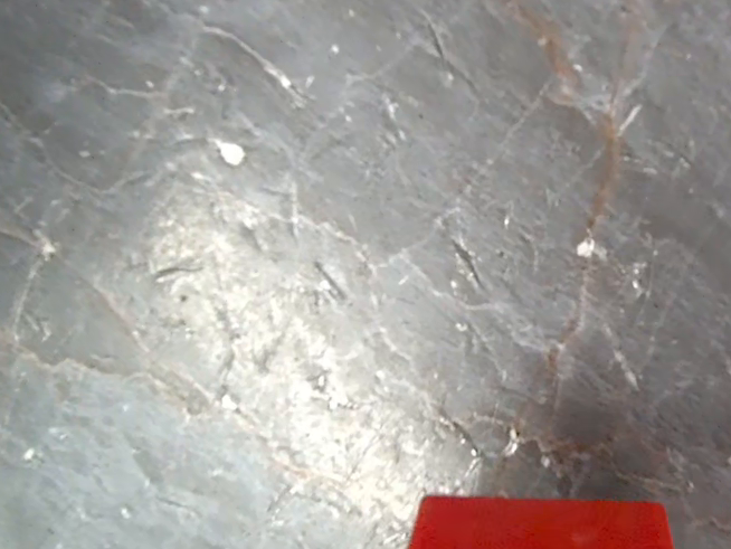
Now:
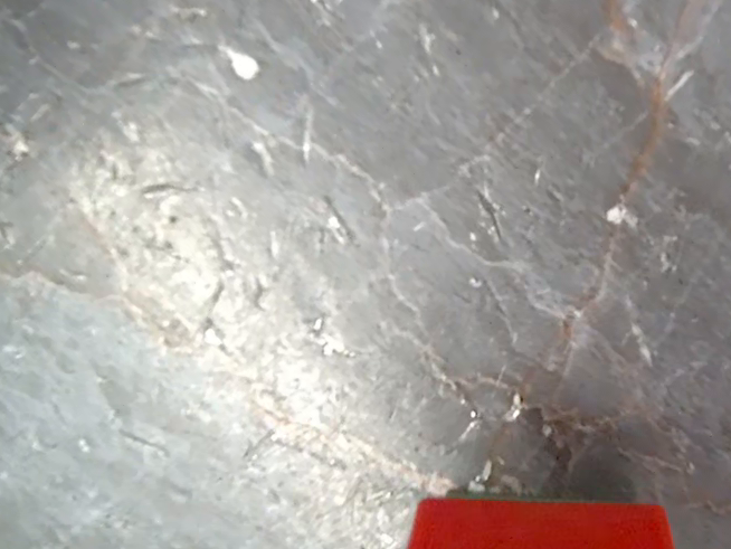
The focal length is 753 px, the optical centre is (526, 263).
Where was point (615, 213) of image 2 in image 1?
[584, 247]
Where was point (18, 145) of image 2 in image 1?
[46, 248]
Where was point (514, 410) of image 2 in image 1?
[512, 445]
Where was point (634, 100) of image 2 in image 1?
[588, 139]
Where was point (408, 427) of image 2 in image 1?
[414, 470]
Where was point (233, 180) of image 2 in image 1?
[232, 257]
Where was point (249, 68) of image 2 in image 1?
[236, 155]
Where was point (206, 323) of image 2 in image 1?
[222, 390]
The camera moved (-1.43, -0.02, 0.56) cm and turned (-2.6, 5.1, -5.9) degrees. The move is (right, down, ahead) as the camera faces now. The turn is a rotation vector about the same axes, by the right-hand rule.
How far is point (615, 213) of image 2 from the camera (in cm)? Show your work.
Match in image 1: (584, 247)
Lens distortion: small
With the camera's turn undone = (584, 247) rotated by (2.6, -5.1, 5.9) degrees = (520, 215)
Disparity in x = 520 − 615 = -95 px
Pixels from centre = 520 − 526 = -6 px
Depth = (focal length × move right − pixels from centre × move ahead) ÷ disparity = (753 × (-1.43) − (-6) × 0.56) ÷ (-95) = (-1076.79 − (-3.36)) ÷ (-95) = -1073.43 ÷ (-95) = 11.3 cm
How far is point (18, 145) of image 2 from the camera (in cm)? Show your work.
Match in image 1: (46, 248)
Lens distortion: small, but non-square pixels can throw off triangulation
Estimated depth ≈ 10.9 cm
